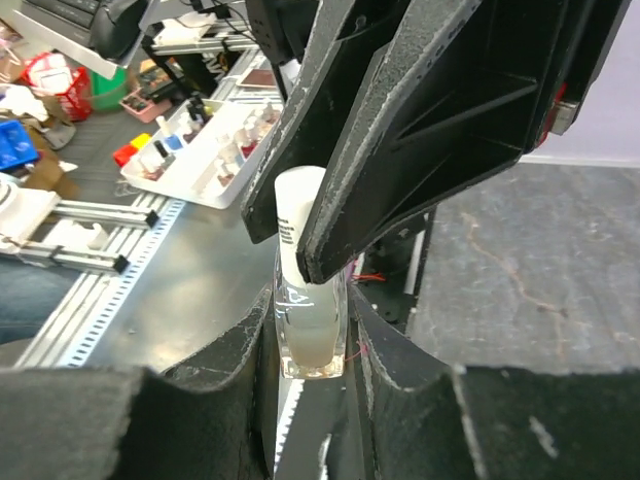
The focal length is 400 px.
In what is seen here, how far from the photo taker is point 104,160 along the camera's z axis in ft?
7.95

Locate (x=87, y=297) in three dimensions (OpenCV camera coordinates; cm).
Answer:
(-40.8, 10.0, 70.2)

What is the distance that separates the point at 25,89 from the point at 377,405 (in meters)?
3.26

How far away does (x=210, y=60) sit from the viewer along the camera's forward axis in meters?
1.25

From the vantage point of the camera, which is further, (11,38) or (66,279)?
(11,38)

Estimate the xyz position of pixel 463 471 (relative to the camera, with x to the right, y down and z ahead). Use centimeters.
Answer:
(1.5, 2.5, 4.3)

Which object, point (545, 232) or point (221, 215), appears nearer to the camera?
point (545, 232)

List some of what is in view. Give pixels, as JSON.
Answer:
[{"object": "clear polish bottle", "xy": [311, 301]}]

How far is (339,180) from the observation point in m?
0.09

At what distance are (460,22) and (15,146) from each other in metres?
2.69

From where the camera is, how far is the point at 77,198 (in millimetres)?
2236

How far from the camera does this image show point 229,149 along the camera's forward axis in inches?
29.53

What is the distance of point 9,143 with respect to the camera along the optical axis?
2.13m

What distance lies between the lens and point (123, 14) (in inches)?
18.79

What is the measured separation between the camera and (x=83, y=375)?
0.04m

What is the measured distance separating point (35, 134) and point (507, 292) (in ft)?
9.26

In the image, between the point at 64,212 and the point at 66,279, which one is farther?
the point at 64,212

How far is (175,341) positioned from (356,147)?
1.954ft
